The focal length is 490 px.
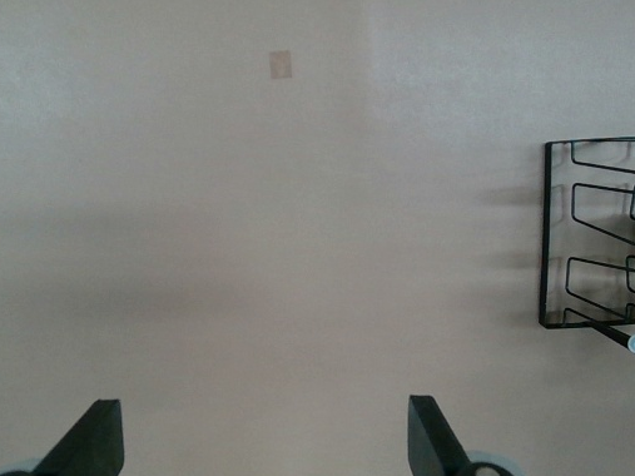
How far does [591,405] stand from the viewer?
2.089 feet

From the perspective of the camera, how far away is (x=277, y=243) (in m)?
0.57

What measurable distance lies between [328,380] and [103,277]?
30.2 cm

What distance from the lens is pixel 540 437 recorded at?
642 mm

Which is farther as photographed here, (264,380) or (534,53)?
(264,380)

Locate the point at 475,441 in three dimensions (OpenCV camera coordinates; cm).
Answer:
(20.3, 26.2, 63.8)

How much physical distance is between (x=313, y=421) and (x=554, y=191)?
406mm

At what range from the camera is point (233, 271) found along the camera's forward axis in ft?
1.89

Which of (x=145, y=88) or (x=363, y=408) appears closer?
(x=145, y=88)

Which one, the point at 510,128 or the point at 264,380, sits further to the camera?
the point at 264,380

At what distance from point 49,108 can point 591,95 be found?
2.016ft

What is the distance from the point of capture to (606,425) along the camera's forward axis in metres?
0.64

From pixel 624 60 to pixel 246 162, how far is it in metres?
0.44

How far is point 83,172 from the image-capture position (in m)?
0.54

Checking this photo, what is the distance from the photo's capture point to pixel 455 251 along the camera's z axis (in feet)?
1.92

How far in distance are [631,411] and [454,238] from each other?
33.3 cm

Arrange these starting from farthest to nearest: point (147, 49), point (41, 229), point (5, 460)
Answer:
point (5, 460)
point (41, 229)
point (147, 49)

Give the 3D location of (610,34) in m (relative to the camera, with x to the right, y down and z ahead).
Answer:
(0.327, -0.228, 0.544)

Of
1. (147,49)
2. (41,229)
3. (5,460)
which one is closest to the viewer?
(147,49)

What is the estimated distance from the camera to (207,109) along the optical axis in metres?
0.54

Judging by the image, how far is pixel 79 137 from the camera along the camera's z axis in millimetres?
535

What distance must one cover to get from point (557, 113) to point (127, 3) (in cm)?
49.7

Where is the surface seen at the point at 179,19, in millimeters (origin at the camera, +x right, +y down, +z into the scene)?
(-151, -239, 515)
